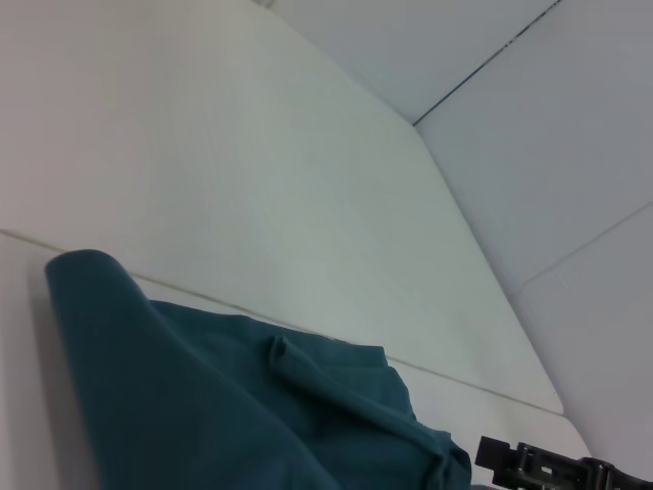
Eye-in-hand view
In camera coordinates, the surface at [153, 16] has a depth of 59.0cm.
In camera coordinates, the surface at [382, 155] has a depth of 87.1cm.
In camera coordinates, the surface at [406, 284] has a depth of 66.2cm.
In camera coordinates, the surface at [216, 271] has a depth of 42.4cm.
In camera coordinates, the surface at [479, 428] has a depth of 58.5cm.
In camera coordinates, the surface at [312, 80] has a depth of 83.7cm.
